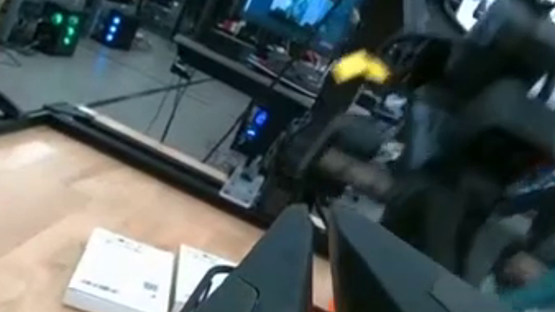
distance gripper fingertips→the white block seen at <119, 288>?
37.7 centimeters
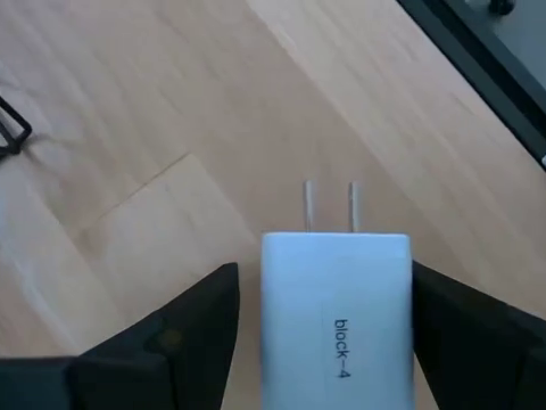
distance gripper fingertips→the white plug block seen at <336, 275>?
2.2 centimeters
